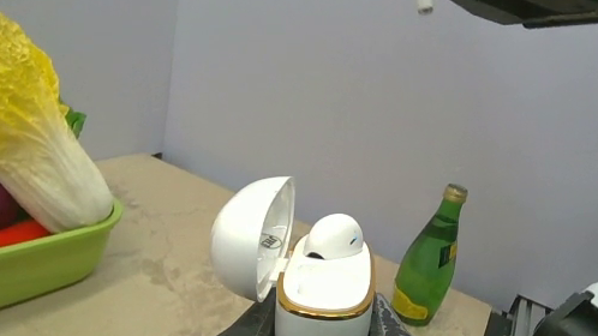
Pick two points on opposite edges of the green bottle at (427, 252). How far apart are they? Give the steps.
Actual span ≈ 5.9 cm
Edges: (411, 246), (456, 263)
Apparent span = √((456 − 411)² + (263 − 246)²) = 48 px
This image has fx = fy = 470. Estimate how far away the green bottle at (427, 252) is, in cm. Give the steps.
Distance = focal length × actual span / apparent span = 470 × 5.9 / 48 = 57.8 cm
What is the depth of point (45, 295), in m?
0.48
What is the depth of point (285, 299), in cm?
10.4
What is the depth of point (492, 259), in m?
0.74
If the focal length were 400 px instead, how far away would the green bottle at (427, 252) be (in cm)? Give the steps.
Distance = focal length × actual span / apparent span = 400 × 5.9 / 48 = 49.2 cm
